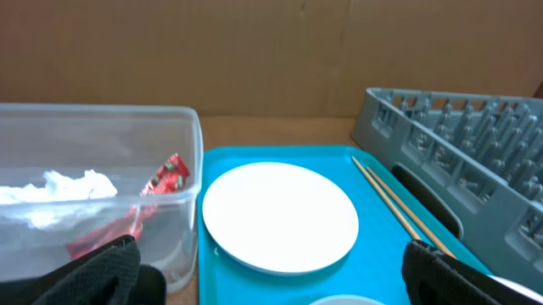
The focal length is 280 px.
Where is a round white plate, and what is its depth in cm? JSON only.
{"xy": [282, 217], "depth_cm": 34.2}
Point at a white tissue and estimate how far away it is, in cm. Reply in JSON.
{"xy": [64, 189], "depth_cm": 28.8}
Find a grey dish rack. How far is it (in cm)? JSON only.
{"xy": [461, 140], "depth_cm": 57.5}
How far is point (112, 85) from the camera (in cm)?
53.9
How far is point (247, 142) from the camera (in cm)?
51.3
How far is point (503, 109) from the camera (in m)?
0.647
